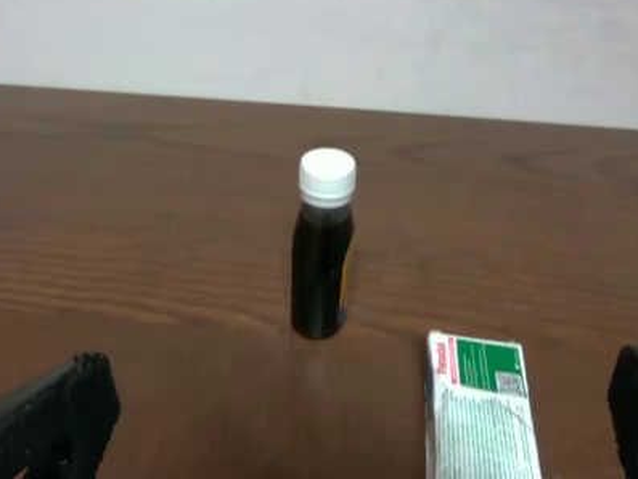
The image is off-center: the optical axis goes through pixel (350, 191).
Give me the signed offset of the small dark bottle from the camera along each of the axes x right, y forward, z up, in millimeters.
Answer: [-15, 281, -22]
